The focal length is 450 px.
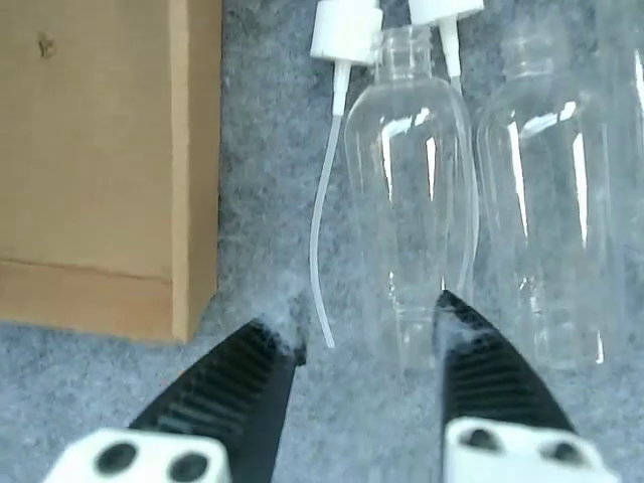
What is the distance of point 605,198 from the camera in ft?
0.561

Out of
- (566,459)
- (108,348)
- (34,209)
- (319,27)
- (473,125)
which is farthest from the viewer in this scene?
(108,348)

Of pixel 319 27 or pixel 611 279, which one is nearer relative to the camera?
pixel 319 27

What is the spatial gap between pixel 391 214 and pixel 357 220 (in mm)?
14

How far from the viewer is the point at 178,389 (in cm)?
9.4

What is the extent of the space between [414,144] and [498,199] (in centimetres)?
3.9

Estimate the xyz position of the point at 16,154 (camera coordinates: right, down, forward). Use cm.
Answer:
(-12.3, -3.5, 18.4)

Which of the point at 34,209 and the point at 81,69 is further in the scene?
the point at 34,209

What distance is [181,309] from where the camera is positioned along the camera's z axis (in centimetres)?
15.5

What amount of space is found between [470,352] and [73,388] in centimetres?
20.7

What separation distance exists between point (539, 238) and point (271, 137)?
112 mm

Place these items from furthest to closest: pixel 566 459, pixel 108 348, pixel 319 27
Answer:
pixel 108 348, pixel 319 27, pixel 566 459

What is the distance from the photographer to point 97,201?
188mm

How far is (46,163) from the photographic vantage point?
184 millimetres

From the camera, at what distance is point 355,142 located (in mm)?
171

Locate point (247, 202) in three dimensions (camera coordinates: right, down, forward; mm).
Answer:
(-30, -15, 184)

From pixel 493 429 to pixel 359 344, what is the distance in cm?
12.8

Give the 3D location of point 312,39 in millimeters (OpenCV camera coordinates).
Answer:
(-3, -71, 160)

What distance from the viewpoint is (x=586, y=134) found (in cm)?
16.3

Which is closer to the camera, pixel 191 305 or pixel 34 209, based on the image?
pixel 191 305

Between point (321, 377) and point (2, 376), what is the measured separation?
6.40 inches

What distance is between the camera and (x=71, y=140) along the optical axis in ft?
0.590

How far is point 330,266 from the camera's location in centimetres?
19.1
